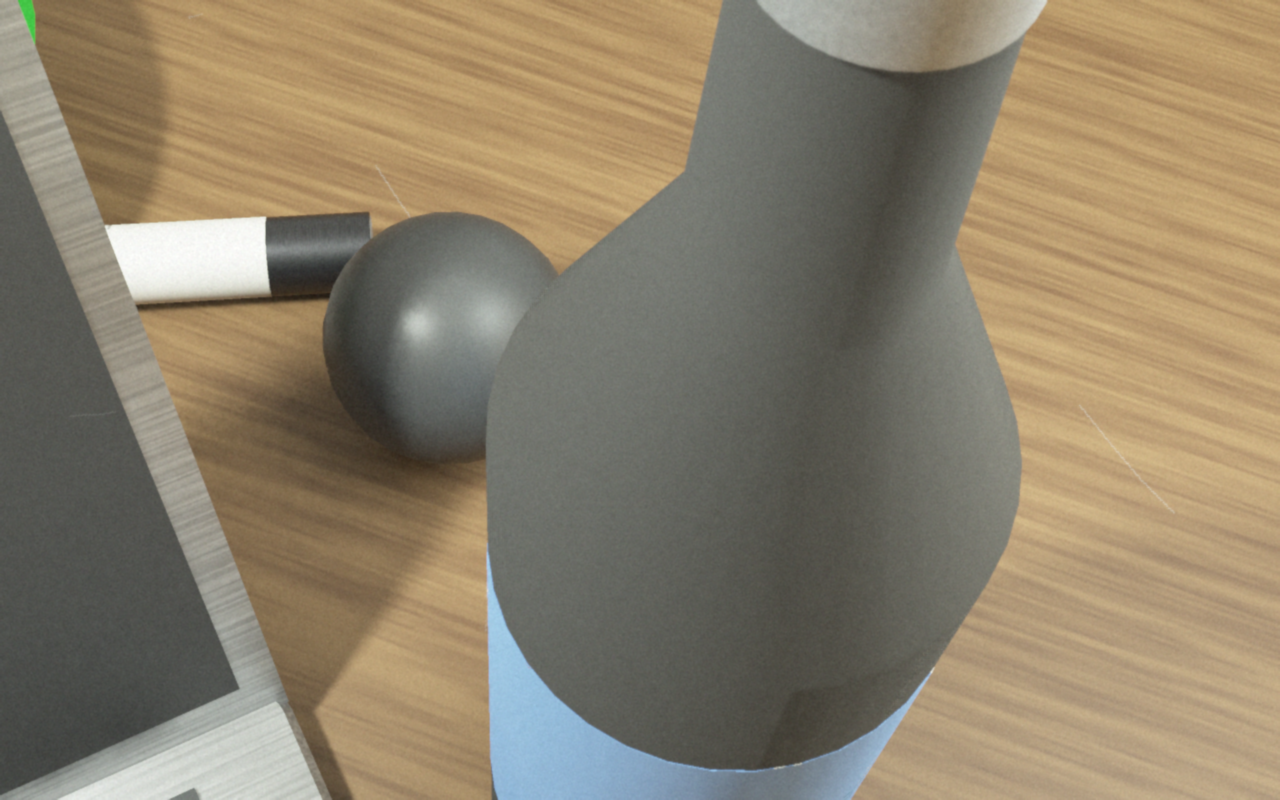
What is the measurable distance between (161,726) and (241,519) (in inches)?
2.50

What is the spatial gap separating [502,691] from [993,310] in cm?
23.1

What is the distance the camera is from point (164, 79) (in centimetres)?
49.8

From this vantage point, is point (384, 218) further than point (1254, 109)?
No

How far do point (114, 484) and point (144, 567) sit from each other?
0.024 metres

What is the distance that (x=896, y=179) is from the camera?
0.550 ft

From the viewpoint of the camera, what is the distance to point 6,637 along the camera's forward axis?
35.5 centimetres

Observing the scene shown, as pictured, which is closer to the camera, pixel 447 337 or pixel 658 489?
pixel 658 489

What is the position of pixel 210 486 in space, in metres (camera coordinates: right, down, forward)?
(-0.108, 0.022, 0.439)

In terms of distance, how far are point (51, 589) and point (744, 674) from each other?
184mm

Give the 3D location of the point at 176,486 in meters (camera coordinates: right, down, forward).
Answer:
(-0.094, 0.018, 0.353)

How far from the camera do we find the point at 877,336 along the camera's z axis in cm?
19.4

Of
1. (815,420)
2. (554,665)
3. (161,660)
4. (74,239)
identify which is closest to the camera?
(815,420)

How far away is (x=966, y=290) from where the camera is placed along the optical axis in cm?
21.1

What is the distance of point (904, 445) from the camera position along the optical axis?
20.7 cm

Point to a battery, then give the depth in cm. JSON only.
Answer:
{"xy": [237, 256], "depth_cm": 44.9}

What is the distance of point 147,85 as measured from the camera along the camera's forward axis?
497 mm

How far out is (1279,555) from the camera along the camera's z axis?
0.451m
